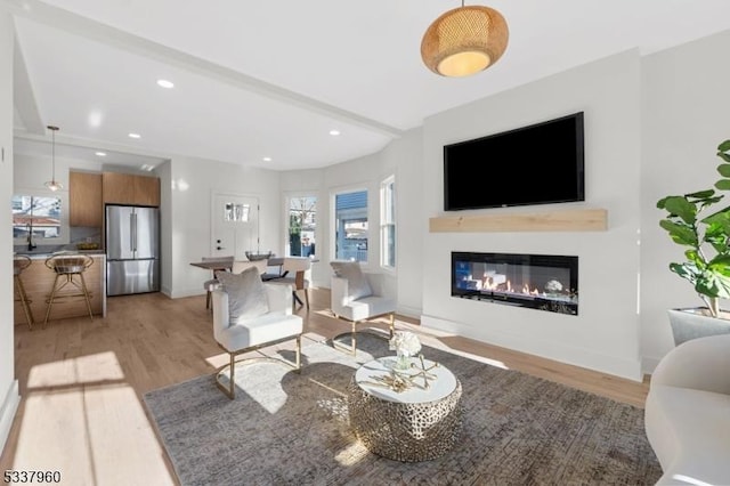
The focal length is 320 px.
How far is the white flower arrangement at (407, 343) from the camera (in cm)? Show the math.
Edge pixels: (389, 343), (421, 343)
Physical size ~ 19.0 cm
Size in the image = 421 - 389 = 32 px
Depth = focal length * physical size / size in the image = 320 * 19.0 / 32 = 190.0 cm
